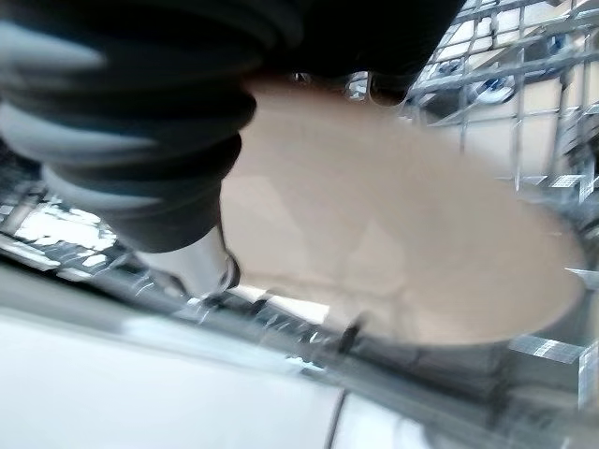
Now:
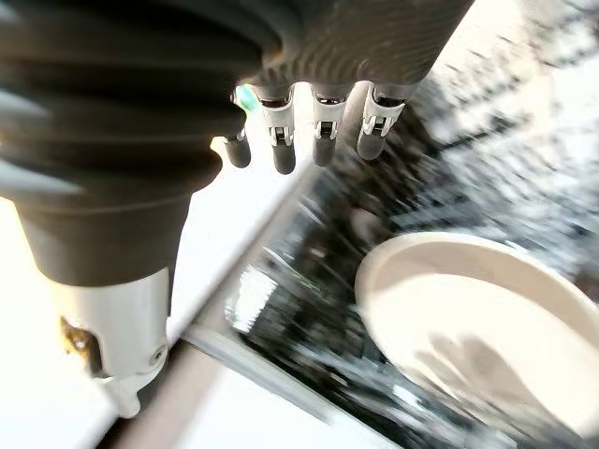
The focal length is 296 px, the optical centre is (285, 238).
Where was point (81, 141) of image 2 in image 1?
on the gripper
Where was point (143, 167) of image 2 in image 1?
on the gripper
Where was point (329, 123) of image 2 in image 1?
moved
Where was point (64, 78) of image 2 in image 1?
on the gripper
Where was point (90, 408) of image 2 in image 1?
out of view
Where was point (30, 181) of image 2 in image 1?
moved
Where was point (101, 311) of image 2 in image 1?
on the gripper
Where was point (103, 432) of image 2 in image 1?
out of view
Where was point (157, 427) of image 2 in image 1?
out of view
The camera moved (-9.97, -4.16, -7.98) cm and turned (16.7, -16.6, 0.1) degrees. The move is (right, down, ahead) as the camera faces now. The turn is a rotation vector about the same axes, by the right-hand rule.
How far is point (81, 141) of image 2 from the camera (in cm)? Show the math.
In image 1: it moves with the camera, so can't triangulate
Estimated depth ≈ 4.4 cm
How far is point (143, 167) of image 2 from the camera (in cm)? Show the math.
In image 1: it moves with the camera, so can't triangulate
Estimated depth ≈ 5.1 cm
